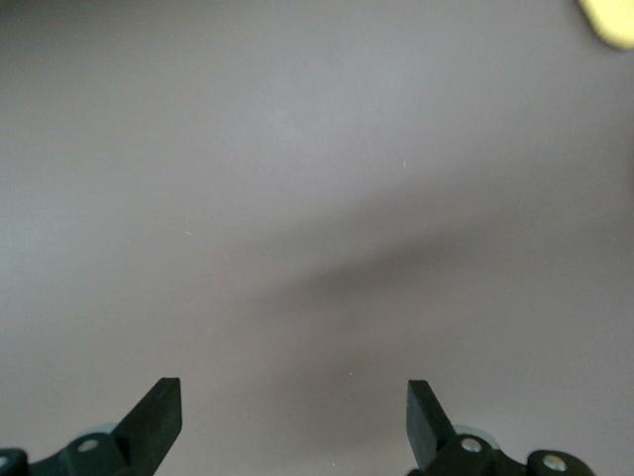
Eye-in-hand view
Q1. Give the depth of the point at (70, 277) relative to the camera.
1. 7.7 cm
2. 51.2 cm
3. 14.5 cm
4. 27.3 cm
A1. 2

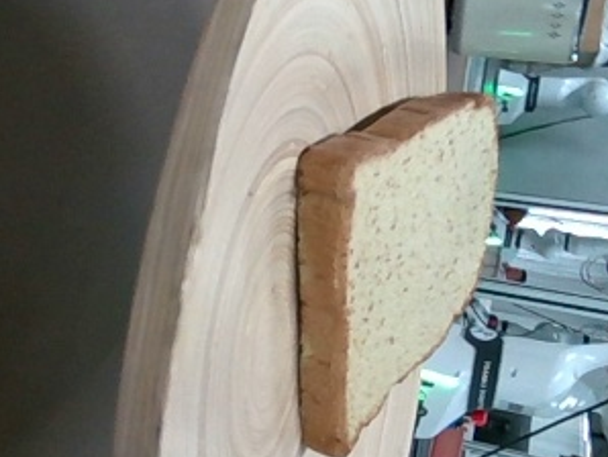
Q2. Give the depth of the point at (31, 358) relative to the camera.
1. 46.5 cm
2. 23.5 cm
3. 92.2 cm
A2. 2

